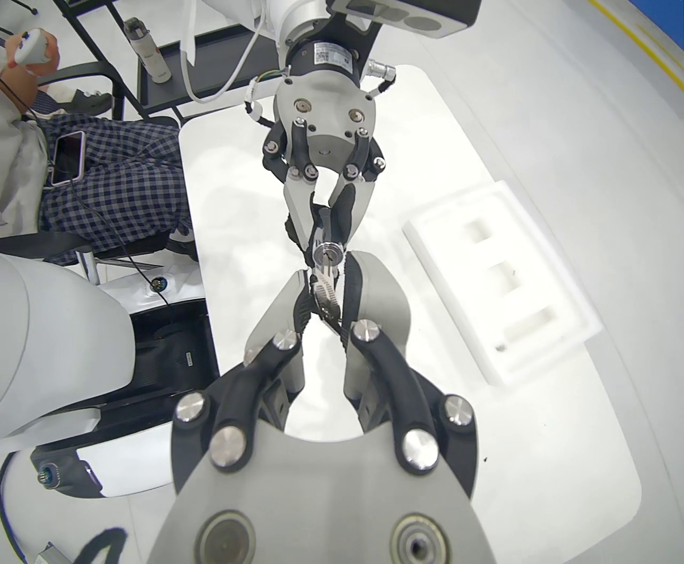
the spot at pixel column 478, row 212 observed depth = 45.0 centimetres
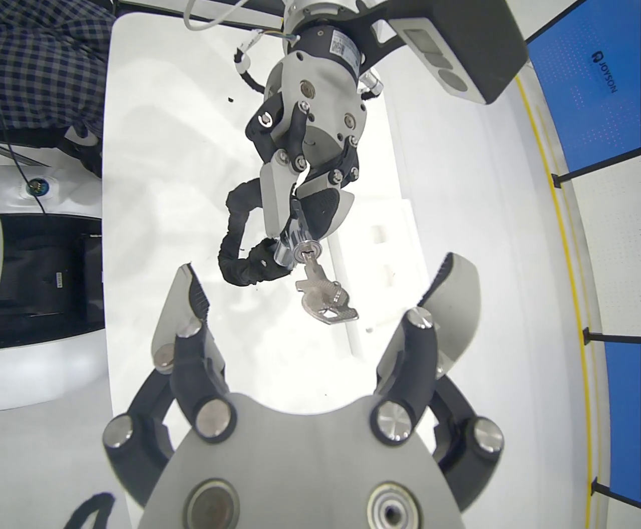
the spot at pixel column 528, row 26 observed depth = 211.1 centimetres
